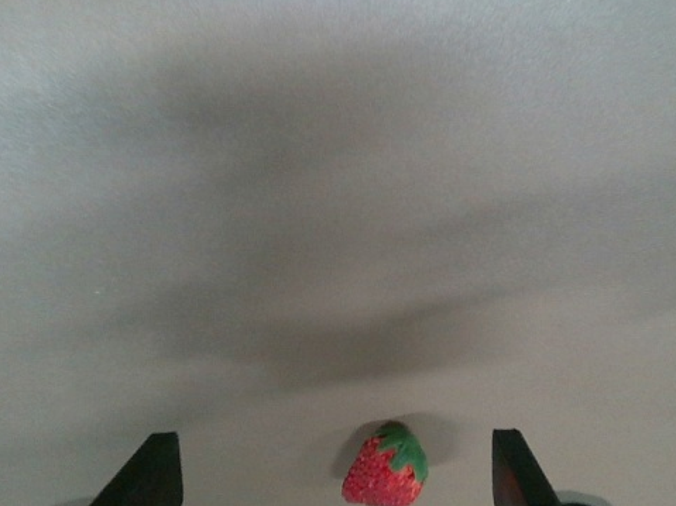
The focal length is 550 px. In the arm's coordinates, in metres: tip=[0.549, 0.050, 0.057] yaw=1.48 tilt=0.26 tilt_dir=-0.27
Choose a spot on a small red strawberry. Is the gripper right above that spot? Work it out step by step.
Small red strawberry: pixel (387, 474)
Spot straight below the gripper: (352, 332)
Error right in the image ≈ 0.014 m
Error up in the image ≈ -0.059 m
Image right, in the arm's axes = (cos(yaw), sin(yaw)) = (cos(1.48), sin(1.48)) = (0.091, 0.996)
Image up, in the arm's axes = (-sin(yaw), cos(yaw)) = (-0.996, 0.091)
Move = error right × image right + error up × image up = 0.014 × (0.091, 0.996) + (-0.059) × (-0.996, 0.091) = (0.060, 0.009) m
Target = tip + move = (0.549, 0.050) + (0.060, 0.009) = (0.609, 0.059) m
Length of the move = √(0.060² + 0.009²) = 0.061 m
Lined up (within 0.02 m)? 0.061 ≥ 0.02, so no
